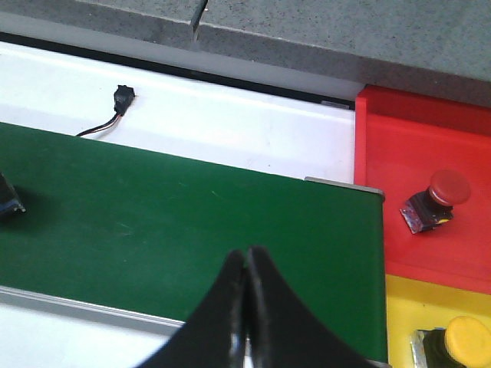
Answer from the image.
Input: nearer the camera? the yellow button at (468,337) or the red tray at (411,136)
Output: The yellow button
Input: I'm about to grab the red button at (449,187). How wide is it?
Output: 3.7 centimeters
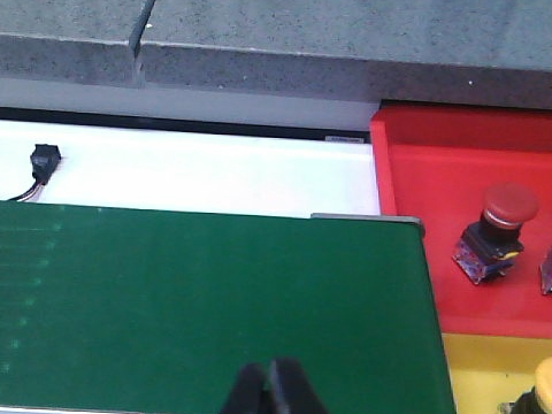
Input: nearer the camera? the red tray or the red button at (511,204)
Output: The red button
